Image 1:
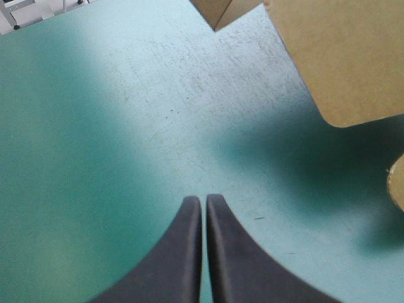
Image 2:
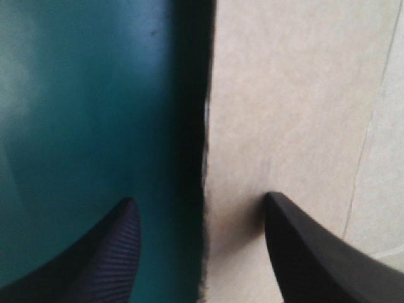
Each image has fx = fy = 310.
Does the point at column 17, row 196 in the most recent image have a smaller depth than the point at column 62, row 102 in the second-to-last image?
Yes
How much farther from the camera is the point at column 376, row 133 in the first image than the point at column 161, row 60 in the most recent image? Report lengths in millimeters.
219
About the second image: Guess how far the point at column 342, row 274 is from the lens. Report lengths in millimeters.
67
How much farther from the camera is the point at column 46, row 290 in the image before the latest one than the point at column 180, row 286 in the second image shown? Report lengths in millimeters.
124
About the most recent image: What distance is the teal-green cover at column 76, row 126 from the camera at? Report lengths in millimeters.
123
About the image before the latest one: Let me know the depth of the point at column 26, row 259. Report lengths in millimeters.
315
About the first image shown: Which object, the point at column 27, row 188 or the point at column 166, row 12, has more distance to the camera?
point at column 166, row 12
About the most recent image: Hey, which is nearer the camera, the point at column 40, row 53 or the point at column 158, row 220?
point at column 40, row 53
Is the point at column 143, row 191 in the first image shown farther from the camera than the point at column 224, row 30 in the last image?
Yes
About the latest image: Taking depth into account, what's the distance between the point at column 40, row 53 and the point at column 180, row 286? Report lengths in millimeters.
131
